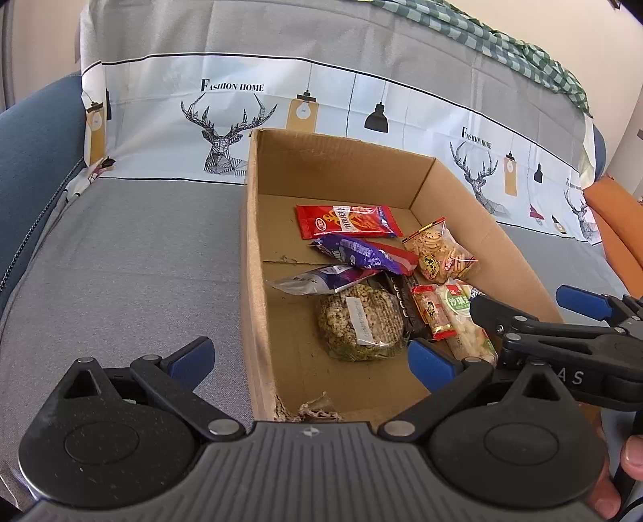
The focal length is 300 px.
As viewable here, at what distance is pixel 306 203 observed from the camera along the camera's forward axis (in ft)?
1.417

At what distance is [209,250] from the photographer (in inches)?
14.38

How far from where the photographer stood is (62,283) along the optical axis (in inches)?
10.54

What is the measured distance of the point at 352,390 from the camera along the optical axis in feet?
0.835

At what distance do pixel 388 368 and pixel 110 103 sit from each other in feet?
2.192

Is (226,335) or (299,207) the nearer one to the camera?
(226,335)

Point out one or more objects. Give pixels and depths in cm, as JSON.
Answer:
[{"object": "grey-covered sofa", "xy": [120, 261], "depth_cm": 31.5}]

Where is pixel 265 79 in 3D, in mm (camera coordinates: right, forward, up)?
(-94, 500, 374)

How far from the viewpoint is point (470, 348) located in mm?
273

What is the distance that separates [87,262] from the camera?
299mm

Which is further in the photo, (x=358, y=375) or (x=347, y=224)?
(x=347, y=224)

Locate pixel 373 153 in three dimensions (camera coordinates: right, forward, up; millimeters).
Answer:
(87, 396, 164)

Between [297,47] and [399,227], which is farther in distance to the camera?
[297,47]

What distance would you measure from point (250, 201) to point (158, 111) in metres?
0.428

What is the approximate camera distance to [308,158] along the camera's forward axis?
0.389 metres

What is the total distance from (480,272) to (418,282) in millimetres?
83

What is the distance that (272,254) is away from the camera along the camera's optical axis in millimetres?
346

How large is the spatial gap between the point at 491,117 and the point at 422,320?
27.10 inches
